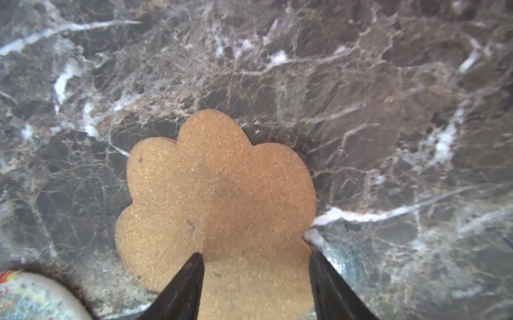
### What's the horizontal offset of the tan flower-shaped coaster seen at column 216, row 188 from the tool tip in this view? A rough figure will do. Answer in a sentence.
Lining my fingers up with the tan flower-shaped coaster seen at column 216, row 188 takes a sideways move of 19 millimetres left.

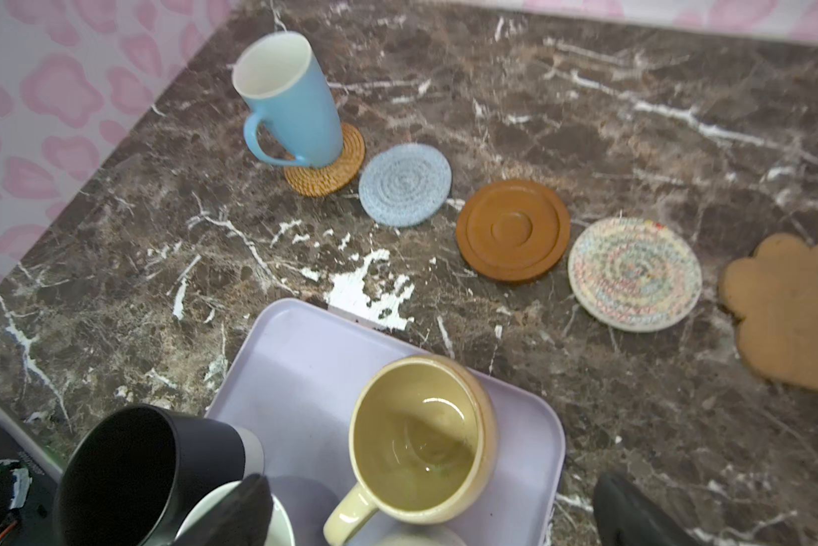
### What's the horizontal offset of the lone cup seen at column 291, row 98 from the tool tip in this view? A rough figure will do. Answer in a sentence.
Lining my fingers up with the lone cup seen at column 291, row 98 takes a sideways move of 128 millimetres left.

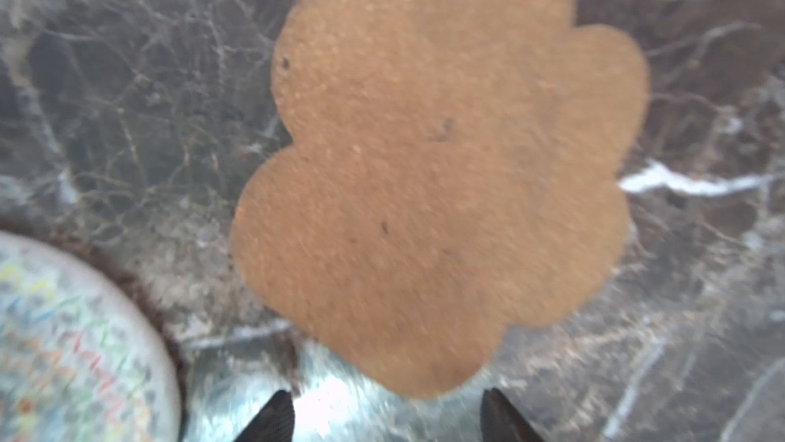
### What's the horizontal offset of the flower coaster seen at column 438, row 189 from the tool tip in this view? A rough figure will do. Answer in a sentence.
Lining my fingers up with the flower coaster seen at column 438, row 189 takes a sideways move of 17 millimetres right.

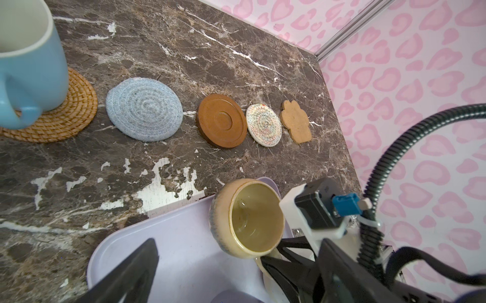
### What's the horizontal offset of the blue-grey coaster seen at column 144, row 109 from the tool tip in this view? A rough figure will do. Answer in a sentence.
Lining my fingers up with the blue-grey coaster seen at column 144, row 109 takes a sideways move of 141 millimetres left.

